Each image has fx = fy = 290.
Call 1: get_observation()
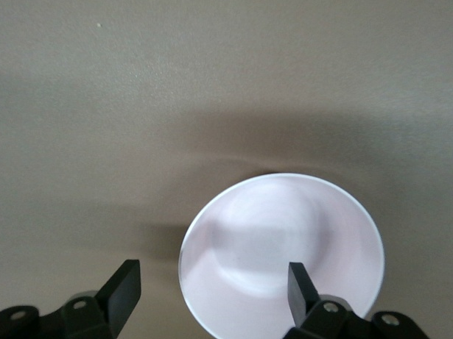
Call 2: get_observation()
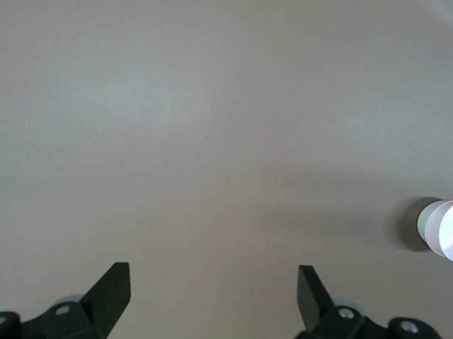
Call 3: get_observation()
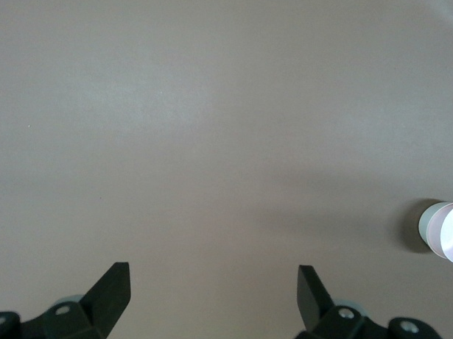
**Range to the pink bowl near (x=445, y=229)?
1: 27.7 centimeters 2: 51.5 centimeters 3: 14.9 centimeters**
2

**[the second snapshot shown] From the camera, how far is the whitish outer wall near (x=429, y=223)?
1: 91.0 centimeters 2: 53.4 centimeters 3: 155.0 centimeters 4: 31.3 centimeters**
2

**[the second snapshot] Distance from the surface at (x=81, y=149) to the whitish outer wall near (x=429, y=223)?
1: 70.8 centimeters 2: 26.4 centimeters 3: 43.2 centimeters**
1

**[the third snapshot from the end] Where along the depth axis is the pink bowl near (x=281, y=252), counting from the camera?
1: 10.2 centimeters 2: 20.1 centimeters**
2

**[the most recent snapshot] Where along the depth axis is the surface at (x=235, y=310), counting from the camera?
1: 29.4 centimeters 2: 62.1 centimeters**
2

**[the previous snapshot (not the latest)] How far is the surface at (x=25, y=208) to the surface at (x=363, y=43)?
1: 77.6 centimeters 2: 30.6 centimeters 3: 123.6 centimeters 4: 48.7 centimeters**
1

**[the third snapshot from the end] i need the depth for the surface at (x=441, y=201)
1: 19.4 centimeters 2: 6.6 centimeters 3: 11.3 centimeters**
1

